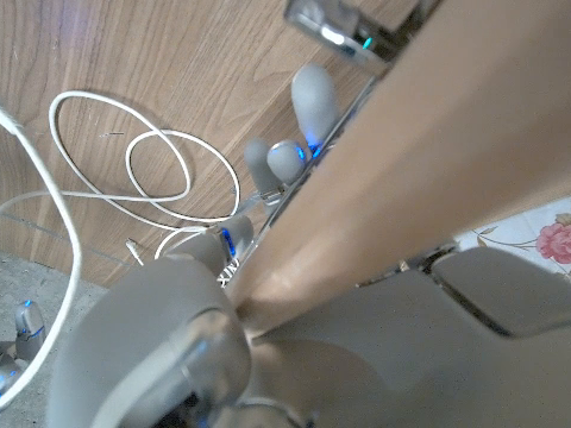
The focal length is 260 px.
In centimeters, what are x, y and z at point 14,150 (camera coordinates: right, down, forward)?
(-39.8, -8.6, 37.5)

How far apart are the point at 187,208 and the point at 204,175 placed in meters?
0.09

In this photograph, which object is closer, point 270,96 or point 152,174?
point 270,96

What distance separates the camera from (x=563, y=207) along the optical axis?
13.58 inches

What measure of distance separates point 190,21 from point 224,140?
11.8 cm

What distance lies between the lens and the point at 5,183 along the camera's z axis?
1.434 feet

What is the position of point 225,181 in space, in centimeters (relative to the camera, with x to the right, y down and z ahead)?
(-8.7, -4.3, 37.9)

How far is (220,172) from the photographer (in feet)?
1.21

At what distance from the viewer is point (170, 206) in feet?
1.44

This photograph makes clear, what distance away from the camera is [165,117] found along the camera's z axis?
30.9 cm

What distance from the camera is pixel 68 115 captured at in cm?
32.1

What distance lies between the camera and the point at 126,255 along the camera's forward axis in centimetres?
59.0

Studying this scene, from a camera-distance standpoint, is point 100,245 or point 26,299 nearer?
point 100,245

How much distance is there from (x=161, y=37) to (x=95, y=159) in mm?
219

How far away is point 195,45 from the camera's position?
248 mm

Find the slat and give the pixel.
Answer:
(472, 156)

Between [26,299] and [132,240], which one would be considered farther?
[26,299]

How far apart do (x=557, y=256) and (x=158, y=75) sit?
1.619 ft
